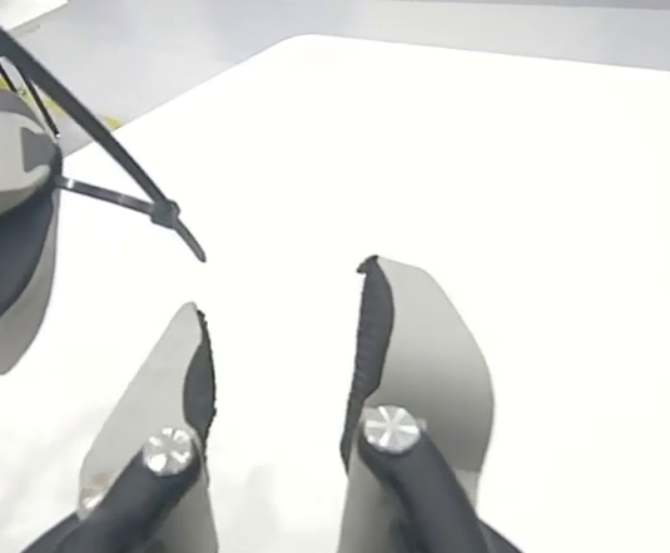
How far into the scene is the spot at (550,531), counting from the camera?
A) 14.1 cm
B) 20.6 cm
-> B
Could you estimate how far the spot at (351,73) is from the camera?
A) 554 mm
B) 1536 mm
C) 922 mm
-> A
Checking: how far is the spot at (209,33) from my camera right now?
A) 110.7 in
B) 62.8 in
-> A
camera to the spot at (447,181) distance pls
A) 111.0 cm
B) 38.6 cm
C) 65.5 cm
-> B
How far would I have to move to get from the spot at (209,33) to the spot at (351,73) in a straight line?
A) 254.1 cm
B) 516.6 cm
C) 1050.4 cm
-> A
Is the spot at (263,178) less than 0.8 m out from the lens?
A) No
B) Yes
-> B
